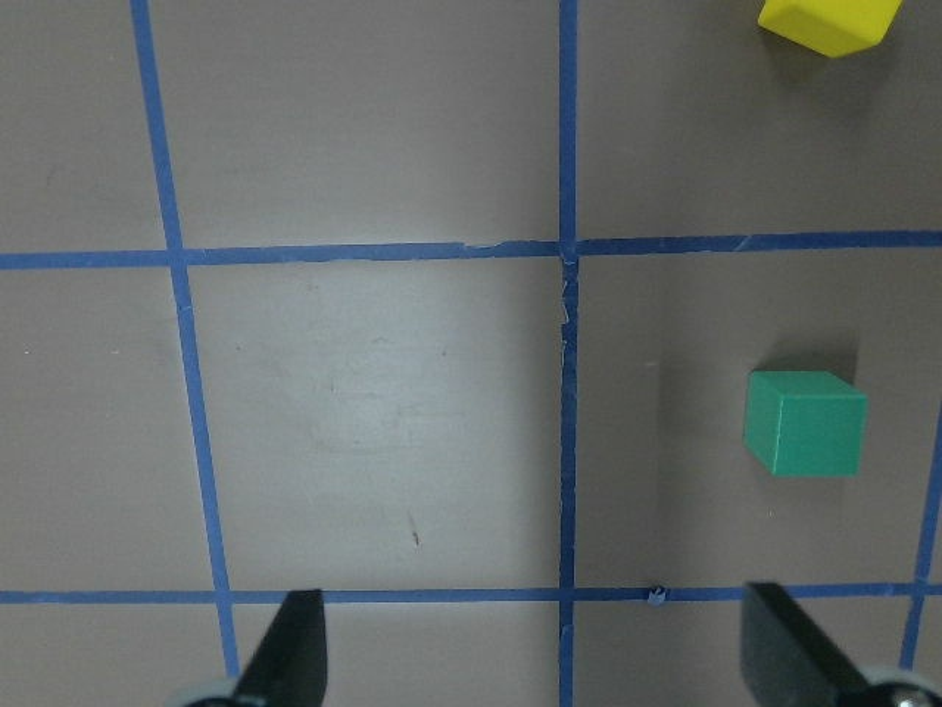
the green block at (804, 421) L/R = right
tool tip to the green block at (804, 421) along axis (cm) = 22.5
